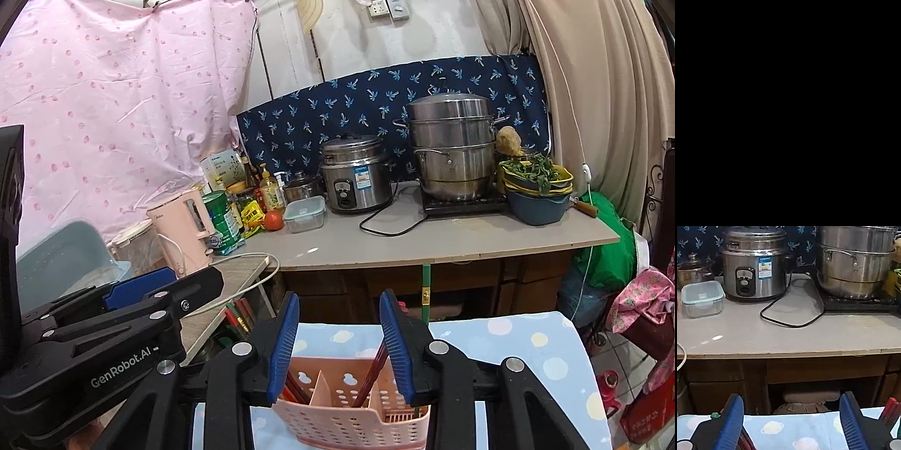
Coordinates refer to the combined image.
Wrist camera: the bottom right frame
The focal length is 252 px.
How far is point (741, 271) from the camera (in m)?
0.83
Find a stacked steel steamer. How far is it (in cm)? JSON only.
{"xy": [854, 247], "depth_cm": 74.0}
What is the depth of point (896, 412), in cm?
24.0
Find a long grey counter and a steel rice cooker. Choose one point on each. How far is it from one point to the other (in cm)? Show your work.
Long grey counter: at (830, 333), depth ≈ 73.1 cm
Steel rice cooker: at (753, 266), depth ≈ 82.3 cm
Offset across the image ≈ 33.3 cm
Depth offset = 82.3 − 73.1 = 9.2 cm
Total distance = √(offset across the image² + depth offset²) = √(33.3² + 9.2²) = 34.5 cm
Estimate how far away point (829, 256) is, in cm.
79.6
